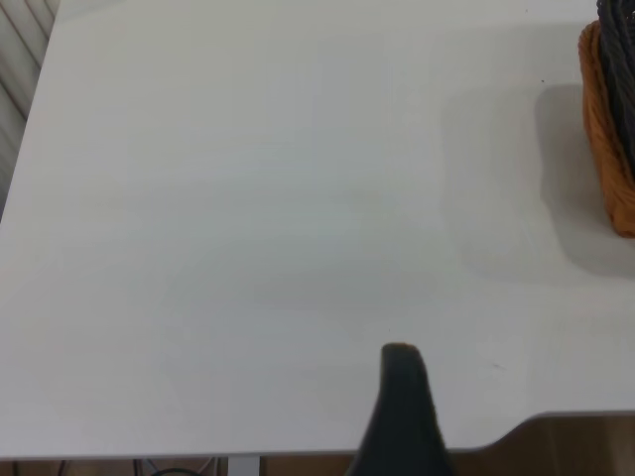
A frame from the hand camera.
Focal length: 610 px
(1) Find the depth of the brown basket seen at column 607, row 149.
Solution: About 46.8 centimetres
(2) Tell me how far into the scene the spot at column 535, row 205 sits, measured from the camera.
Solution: About 53.8 centimetres
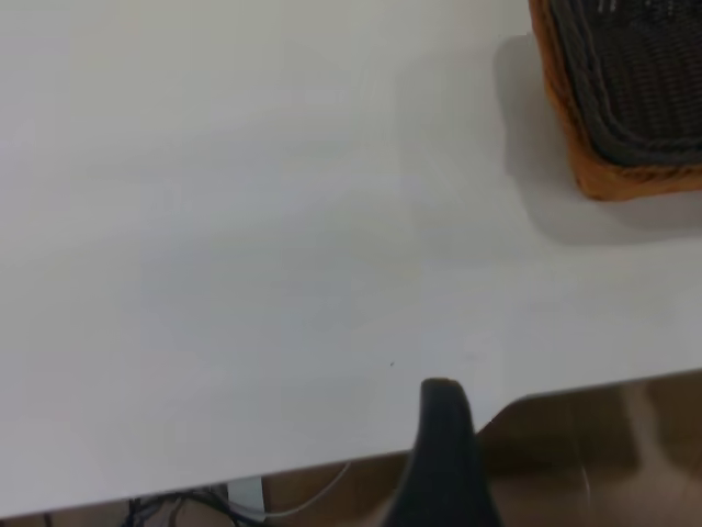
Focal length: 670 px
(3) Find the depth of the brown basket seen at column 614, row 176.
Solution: About 46.8 centimetres
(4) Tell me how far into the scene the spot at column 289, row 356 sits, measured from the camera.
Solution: About 50.6 centimetres
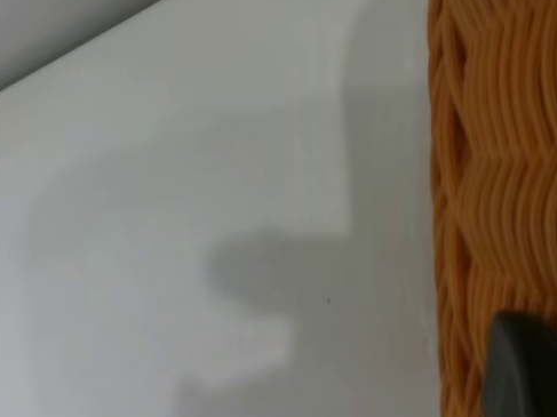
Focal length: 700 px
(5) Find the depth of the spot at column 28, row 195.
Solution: About 32.2 centimetres
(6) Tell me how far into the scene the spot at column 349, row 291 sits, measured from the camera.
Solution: About 30.3 centimetres
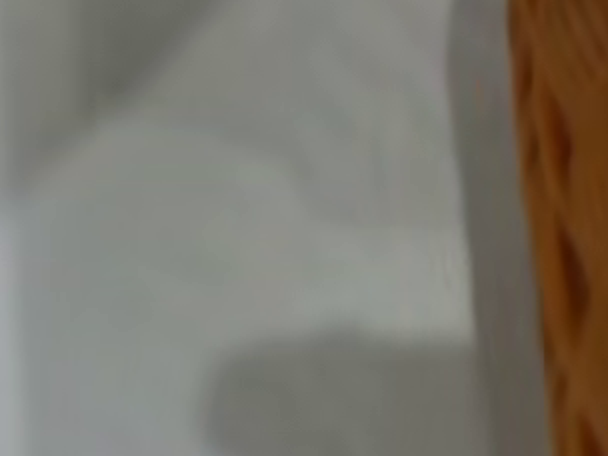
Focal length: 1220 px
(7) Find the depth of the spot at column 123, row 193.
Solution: About 26.5 centimetres
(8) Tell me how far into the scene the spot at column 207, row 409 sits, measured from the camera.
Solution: About 25.5 centimetres
